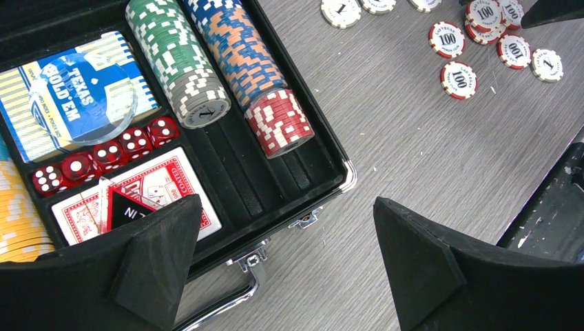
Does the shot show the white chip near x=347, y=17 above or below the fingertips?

above

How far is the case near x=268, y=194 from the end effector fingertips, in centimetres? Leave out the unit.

8.0

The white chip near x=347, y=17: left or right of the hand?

right

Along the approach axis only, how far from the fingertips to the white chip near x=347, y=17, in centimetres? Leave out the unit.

20.9

